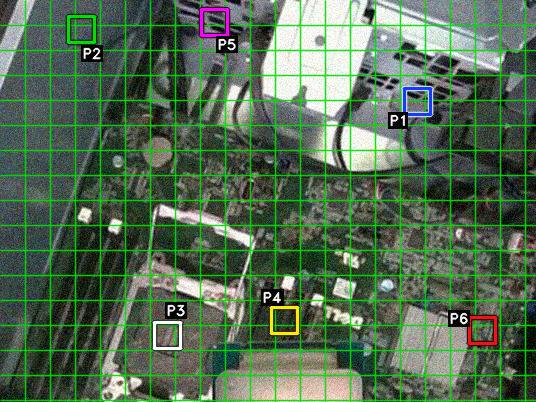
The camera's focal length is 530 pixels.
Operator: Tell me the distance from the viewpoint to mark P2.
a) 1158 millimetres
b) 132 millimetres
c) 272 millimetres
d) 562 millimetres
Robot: c
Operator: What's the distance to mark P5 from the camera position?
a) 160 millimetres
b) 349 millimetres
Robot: b
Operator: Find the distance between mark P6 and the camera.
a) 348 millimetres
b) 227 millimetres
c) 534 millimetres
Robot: a
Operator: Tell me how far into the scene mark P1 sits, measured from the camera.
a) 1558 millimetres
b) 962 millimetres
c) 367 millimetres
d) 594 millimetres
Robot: c
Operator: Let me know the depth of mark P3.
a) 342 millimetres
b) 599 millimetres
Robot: a
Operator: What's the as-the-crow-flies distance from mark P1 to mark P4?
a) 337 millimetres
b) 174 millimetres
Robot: b
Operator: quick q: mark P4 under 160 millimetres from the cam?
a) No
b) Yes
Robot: a
